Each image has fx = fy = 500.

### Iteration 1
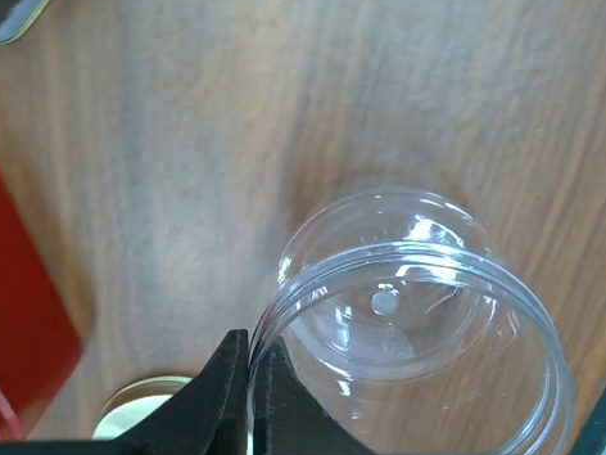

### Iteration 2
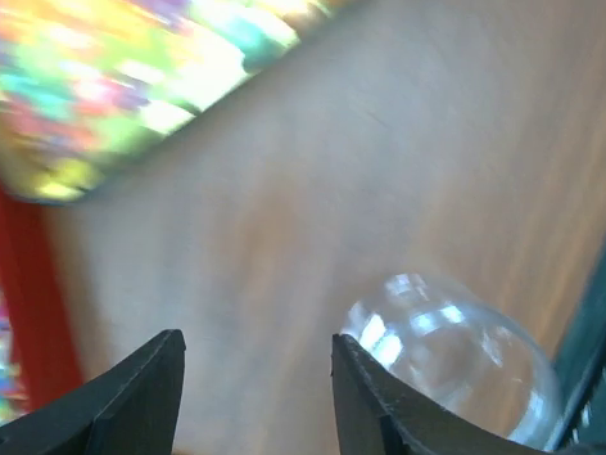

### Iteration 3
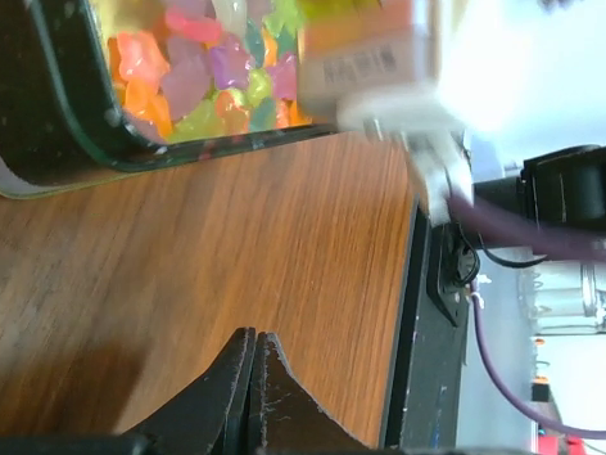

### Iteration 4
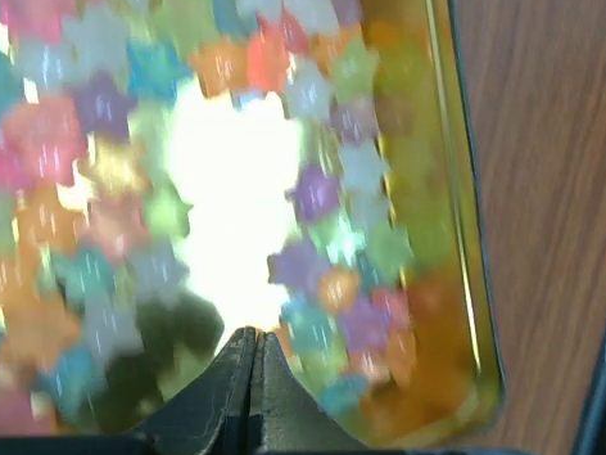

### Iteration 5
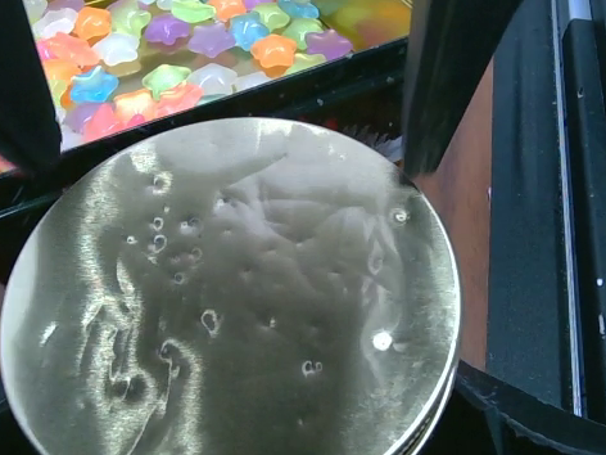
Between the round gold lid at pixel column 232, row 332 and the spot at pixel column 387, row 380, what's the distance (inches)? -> about 1.0 inches
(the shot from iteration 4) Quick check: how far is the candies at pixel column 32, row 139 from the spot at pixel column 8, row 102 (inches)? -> about 0.4 inches
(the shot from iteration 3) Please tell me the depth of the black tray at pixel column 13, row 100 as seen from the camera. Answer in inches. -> about 4.1 inches
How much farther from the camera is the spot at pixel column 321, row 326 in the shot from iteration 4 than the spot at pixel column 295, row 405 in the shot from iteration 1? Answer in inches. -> 3.5 inches
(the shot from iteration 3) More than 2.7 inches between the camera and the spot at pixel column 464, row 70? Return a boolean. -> true
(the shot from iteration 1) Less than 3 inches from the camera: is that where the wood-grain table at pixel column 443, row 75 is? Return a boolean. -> false
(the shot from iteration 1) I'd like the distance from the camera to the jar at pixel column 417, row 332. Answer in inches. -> about 7.5 inches
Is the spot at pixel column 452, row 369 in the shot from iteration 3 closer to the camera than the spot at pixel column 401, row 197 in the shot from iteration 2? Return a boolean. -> false
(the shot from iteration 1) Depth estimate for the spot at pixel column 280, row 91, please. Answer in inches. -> about 7.0 inches
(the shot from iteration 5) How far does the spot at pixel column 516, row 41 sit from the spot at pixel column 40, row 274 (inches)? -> about 9.8 inches
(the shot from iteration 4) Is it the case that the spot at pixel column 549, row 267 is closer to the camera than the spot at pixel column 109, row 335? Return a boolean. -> false
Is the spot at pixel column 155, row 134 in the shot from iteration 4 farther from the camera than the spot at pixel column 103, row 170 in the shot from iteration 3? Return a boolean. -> true
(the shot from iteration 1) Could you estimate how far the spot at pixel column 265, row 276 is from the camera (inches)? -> about 8.0 inches
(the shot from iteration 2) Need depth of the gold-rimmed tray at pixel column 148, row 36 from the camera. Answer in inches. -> about 8.8 inches
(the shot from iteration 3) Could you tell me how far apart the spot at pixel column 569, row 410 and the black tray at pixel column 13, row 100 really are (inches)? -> about 101.1 inches
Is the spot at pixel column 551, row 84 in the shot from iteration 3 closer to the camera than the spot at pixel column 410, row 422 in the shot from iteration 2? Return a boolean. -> false
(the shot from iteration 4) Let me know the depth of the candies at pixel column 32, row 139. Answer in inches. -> about 5.5 inches
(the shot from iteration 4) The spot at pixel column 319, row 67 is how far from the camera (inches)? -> about 7.0 inches
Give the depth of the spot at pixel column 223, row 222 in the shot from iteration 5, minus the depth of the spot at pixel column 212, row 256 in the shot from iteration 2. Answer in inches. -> -6.3 inches
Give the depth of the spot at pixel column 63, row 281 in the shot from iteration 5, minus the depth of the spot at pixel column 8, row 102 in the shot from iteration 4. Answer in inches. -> -1.9 inches
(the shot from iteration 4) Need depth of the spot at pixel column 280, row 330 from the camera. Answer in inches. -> about 6.8 inches
